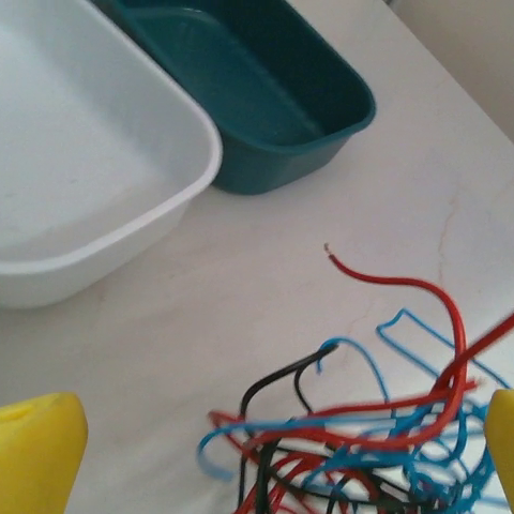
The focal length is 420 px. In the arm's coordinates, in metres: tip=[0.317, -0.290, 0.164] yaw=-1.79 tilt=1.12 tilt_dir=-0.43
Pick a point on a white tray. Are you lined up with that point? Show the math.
White tray: at (74, 152)
Spot straight below the gripper: (166, 493)
Gap right in the image ≈ -0.093 m
Gap up in the image ≈ 0.196 m
Image right, in the arm's axes = (cos(yaw), sin(yaw)) = (cos(-1.79), sin(-1.79)) = (-0.217, -0.976)
Image up, in the arm's axes = (-sin(yaw), cos(yaw)) = (0.976, -0.217)
Move = gap right * image right + gap up * image up = -0.093 * (-0.217, -0.976) + 0.196 * (0.976, -0.217) = (0.211, 0.048) m
New position = tip + move = (0.317, -0.290) + (0.211, 0.048) = (0.528, -0.242) m
Distance to move = sqrt(0.211^2 + 0.048^2) = 0.216 m
Lined up (within 0.02 m)? 0.216 >= 0.02, so no
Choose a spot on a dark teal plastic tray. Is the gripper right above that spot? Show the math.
Dark teal plastic tray: at (285, 101)
Spot straight below the gripper: (166, 493)
Gap right in the image ≈ 0.059 m
Gap up in the image ≈ 0.328 m
Image right, in the arm's axes = (cos(yaw), sin(yaw)) = (cos(-1.79), sin(-1.79)) = (-0.217, -0.976)
Image up, in the arm's axes = (-sin(yaw), cos(yaw)) = (0.976, -0.217)
Move = gap right * image right + gap up * image up = 0.059 * (-0.217, -0.976) + 0.328 * (0.976, -0.217) = (0.307, -0.129) m
New position = tip + move = (0.317, -0.290) + (0.307, -0.129) = (0.624, -0.419) m
Distance to move = sqrt(0.307^2 + (-0.129)^2) = 0.333 m
Lined up (within 0.02 m)? 0.333 >= 0.02, so no
